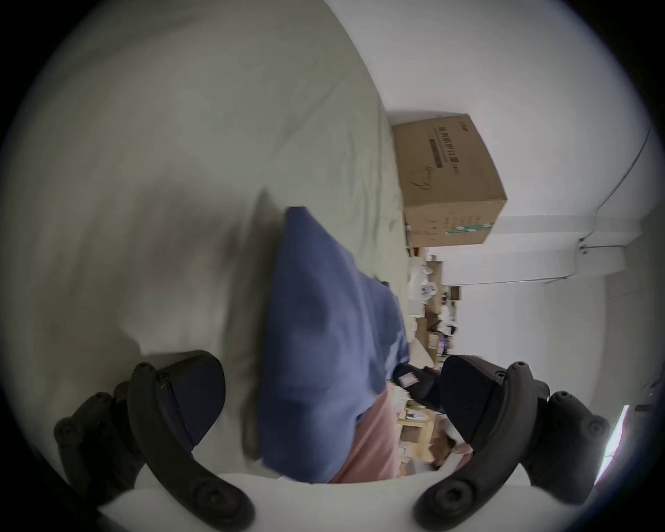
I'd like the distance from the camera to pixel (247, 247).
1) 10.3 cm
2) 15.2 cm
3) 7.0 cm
1) 10.3 cm

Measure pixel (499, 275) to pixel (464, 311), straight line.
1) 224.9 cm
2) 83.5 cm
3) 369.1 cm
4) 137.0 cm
2) 83.5 cm

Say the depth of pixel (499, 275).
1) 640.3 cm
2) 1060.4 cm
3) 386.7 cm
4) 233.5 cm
4) 233.5 cm

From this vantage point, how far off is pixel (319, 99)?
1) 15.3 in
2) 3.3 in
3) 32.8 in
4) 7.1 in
4) 7.1 in

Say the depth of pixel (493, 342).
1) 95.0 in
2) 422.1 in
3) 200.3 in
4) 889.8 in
1) 95.0 in

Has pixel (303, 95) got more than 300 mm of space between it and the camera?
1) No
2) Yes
1) No

